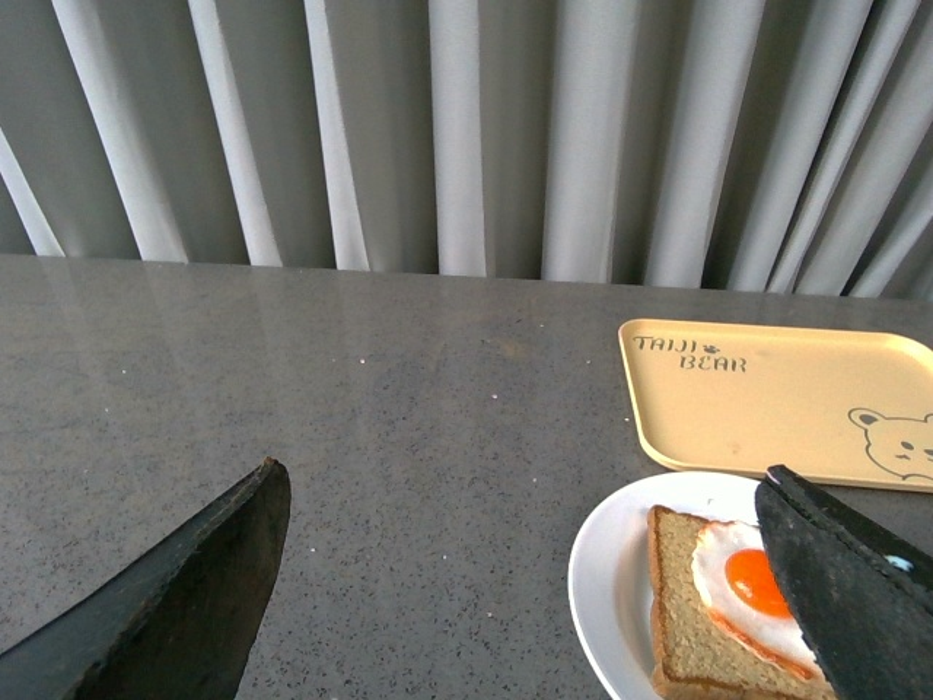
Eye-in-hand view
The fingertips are 23.6 centimeters off the table.
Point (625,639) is 1.9 centimeters above the table.
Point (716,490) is 2.9 centimeters above the table.
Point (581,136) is 17.6 centimeters above the table.
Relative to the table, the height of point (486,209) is 9.3 centimeters.
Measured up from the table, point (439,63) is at 24.5 centimeters.
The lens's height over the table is 30.8 centimeters.
